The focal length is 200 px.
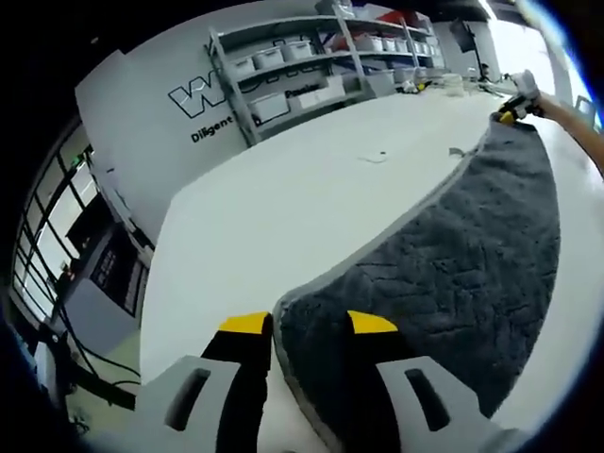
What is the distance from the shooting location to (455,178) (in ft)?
0.668

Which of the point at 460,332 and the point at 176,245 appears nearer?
the point at 460,332

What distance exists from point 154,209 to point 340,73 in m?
3.100

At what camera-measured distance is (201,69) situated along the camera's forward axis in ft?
5.009

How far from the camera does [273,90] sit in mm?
2074

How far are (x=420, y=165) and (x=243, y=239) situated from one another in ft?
0.918

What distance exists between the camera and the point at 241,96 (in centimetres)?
144.3

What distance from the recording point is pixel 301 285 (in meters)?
0.170

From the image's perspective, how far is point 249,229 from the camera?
0.273m

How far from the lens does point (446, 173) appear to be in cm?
22.1

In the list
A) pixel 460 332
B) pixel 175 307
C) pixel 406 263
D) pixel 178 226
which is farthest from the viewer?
pixel 178 226

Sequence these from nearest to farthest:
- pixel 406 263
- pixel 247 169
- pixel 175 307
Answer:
pixel 406 263
pixel 175 307
pixel 247 169

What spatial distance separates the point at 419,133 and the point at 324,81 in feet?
7.679

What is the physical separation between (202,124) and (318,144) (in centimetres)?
207.9

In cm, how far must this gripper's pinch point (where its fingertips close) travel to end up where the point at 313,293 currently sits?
2.5

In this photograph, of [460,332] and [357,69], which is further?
[357,69]

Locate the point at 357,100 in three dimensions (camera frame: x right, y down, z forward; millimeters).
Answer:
(681, -1679, 2227)

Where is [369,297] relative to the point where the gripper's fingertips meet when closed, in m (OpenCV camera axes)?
(0.048, 0.001, 0.009)

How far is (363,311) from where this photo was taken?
12.7 cm

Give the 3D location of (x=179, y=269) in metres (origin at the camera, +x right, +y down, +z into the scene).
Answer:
(-0.195, 0.066, 0.260)

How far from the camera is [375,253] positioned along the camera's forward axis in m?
0.164

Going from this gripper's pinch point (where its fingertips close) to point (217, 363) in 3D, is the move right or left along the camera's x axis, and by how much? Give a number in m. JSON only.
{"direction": "left", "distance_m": 0.032}

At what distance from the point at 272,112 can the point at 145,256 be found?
2.181 m

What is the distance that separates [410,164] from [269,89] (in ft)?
8.152

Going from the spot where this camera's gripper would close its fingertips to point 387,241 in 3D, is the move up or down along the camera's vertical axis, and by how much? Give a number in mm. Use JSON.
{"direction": "up", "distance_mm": 37}

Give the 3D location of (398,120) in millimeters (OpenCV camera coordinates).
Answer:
(267, -306, 473)

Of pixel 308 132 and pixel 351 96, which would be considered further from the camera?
pixel 351 96
